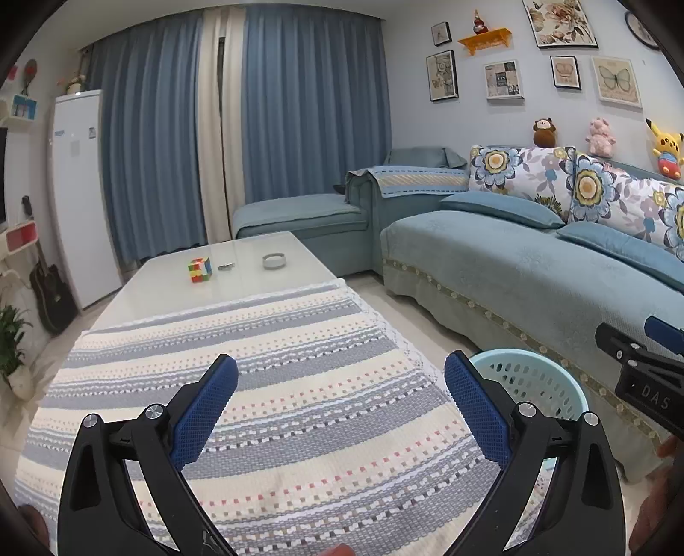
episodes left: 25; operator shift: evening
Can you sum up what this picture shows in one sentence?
A living room is seen past black grippers, with a sofa, a table partly covered by a striped cloth, and framed pictures on the wall.
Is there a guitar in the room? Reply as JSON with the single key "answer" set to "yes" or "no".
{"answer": "yes"}
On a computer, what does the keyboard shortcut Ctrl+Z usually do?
It usually undoes the last action.
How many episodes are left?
There are 25 episodes left.
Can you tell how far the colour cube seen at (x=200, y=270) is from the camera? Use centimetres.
65.5 cm.
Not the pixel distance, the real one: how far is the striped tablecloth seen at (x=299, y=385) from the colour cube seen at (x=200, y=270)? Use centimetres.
51.0 cm.
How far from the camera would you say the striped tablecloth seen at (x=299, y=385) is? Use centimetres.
31.3 cm.
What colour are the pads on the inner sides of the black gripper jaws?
Dark blue
